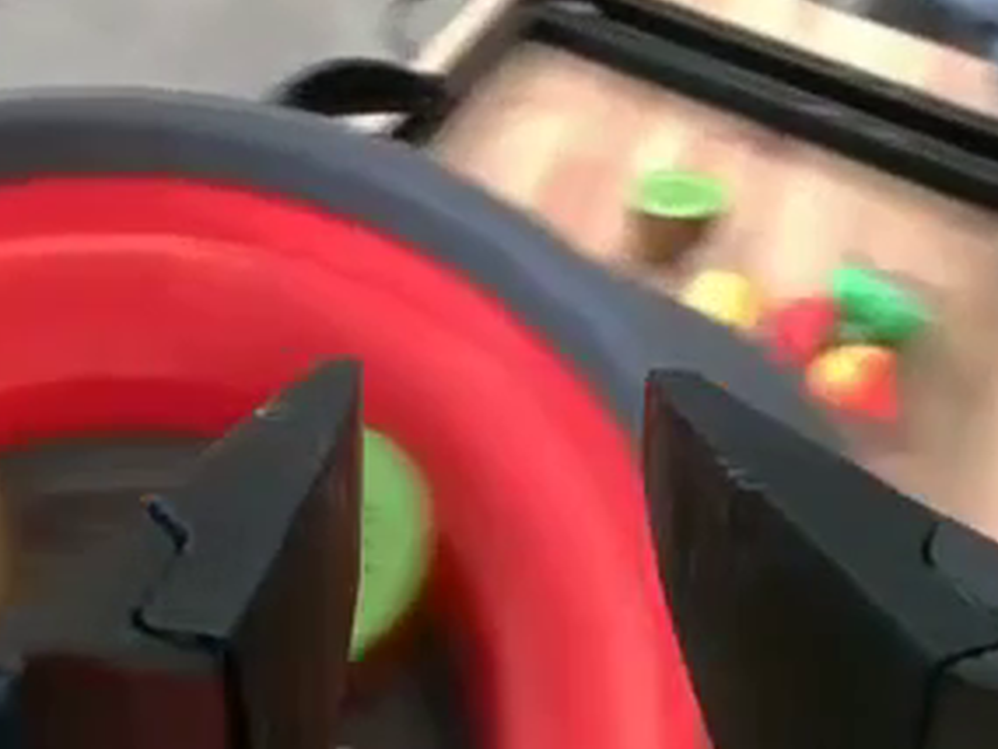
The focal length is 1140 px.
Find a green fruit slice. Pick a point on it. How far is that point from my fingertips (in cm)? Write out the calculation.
Where the fingertips would meet: pixel (504, 434), depth ≈ 11.0 cm
Green fruit slice: pixel (397, 495), depth ≈ 21.1 cm
Ahead = object depth − fingertip depth = 21.1 − 11.0 = 10.1 cm
Right of the fingertips ≈ -1.0 cm
Down from the fingertips ≈ 2.9 cm
Distance = √(ahead² + right² + down²) = √(10.1² + (-1.0)² + 2.9²) = 10.6 cm
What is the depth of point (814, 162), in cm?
66.7
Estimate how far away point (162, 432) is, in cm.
24.5
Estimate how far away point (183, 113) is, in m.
0.226
